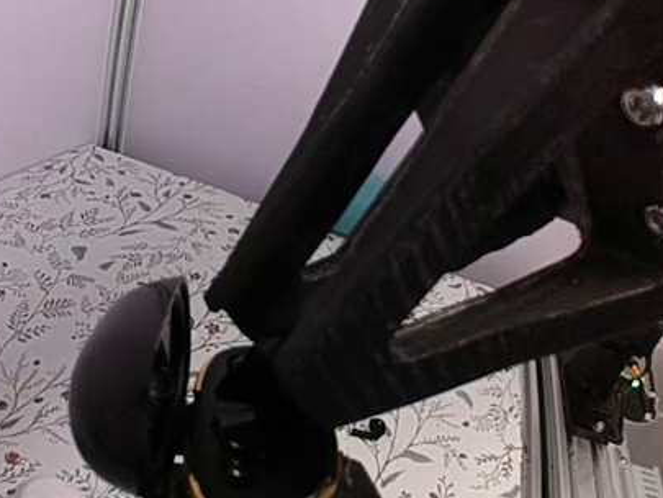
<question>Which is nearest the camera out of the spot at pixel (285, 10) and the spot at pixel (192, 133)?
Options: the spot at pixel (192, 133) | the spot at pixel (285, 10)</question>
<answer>the spot at pixel (285, 10)</answer>
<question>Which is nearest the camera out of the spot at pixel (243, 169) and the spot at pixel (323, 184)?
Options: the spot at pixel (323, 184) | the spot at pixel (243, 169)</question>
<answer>the spot at pixel (323, 184)</answer>
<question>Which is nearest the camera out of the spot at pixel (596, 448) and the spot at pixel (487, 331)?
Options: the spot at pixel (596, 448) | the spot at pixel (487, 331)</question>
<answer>the spot at pixel (487, 331)</answer>
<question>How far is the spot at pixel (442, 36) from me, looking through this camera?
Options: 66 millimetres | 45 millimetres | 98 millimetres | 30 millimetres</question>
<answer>98 millimetres</answer>
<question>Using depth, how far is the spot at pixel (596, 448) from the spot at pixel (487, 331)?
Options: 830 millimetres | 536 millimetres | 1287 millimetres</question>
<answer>536 millimetres</answer>
